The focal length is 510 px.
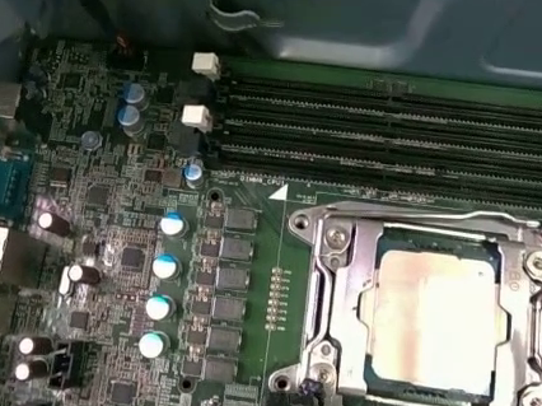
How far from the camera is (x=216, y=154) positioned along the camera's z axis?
0.176 m

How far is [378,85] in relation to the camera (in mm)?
196

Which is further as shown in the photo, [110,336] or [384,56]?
[384,56]

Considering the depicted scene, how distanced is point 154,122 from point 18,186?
0.055m

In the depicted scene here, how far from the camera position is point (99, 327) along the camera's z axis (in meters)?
0.174

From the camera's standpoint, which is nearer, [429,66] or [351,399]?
[351,399]

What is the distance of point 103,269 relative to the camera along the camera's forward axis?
0.588 feet

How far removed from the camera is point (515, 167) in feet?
0.611

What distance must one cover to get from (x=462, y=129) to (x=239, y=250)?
9.4 cm

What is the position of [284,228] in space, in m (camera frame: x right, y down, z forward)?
(0.005, 0.009, 0.183)

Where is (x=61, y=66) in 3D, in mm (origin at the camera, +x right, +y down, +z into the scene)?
(-83, -54, 198)

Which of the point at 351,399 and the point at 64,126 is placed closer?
the point at 351,399

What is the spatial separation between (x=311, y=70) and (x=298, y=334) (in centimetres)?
10.0

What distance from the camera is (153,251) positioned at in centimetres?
18.0

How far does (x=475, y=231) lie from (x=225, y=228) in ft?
0.289

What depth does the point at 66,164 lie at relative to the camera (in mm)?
189

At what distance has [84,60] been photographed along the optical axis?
199mm

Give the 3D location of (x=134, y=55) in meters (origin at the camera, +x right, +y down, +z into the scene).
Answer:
(-0.054, -0.058, 0.199)

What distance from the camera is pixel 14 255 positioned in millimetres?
160
